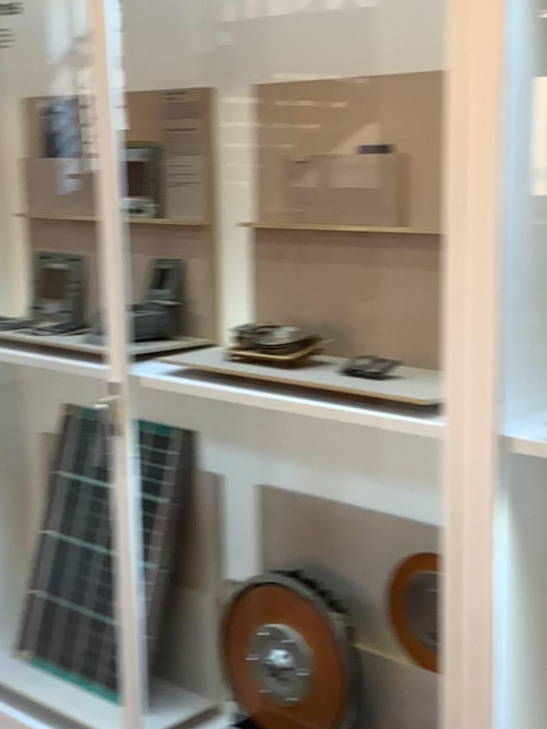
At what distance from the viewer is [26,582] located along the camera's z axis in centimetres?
322

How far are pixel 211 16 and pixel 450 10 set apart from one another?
982 millimetres

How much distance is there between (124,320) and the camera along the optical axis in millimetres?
2843

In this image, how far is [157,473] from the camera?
9.49 ft

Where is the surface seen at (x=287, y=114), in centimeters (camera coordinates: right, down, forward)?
(3, -55, 251)

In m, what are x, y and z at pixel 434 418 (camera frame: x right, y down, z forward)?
(0.27, 0.09, 1.96)

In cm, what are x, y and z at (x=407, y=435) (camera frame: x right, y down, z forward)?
(25, 13, 215)

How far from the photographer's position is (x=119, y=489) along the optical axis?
2.41m

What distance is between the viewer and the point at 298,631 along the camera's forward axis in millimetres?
2557

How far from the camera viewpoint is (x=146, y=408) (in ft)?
8.56

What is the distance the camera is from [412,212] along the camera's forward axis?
228cm

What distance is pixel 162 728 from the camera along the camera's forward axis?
2851mm

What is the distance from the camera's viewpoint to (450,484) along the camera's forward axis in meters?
1.89

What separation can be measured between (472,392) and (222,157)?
3.44ft
